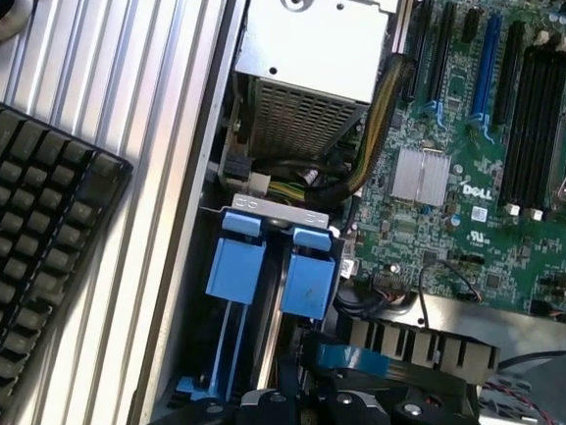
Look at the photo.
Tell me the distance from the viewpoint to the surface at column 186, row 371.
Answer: about 212 millimeters
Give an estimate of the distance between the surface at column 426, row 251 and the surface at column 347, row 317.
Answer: about 111 millimeters
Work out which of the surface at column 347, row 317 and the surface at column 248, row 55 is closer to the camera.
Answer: the surface at column 248, row 55
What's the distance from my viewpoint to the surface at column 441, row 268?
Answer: about 320 millimeters
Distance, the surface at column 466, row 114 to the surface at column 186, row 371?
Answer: about 296 millimeters
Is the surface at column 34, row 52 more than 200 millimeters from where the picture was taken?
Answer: yes
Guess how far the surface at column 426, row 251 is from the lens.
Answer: about 319 millimeters
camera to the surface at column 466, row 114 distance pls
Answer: about 331 millimeters
